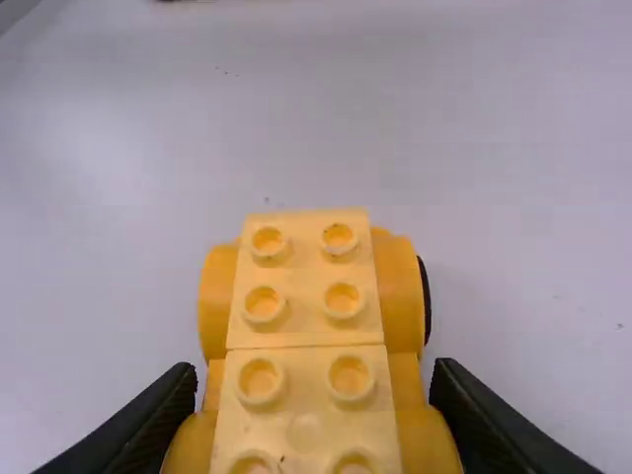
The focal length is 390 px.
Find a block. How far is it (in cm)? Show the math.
Position in the image: (308, 410)
Endpoints: (219, 409), (393, 409)
Span in the image = 393 - 219 = 174 px
True span ≈ 3.2 cm
Distance = focal length * true span / span in the image = 390 * 3.2 / 174 = 7.2 cm
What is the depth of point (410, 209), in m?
0.150
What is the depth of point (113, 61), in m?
0.258
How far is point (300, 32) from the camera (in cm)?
25.7
